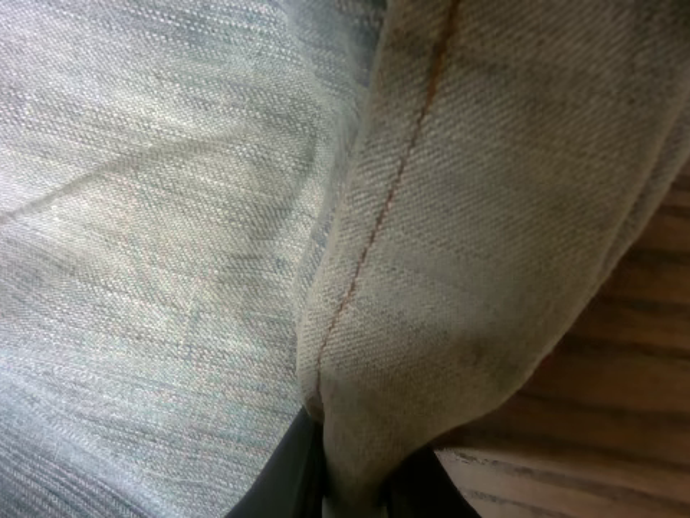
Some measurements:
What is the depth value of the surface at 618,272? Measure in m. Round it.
0.08 meters
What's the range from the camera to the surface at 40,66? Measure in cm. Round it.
10 centimeters
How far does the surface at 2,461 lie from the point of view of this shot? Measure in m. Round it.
0.14 meters
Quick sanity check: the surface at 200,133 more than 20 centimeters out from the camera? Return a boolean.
False
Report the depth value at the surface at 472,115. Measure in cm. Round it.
7 centimeters
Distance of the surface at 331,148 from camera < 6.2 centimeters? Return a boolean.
False
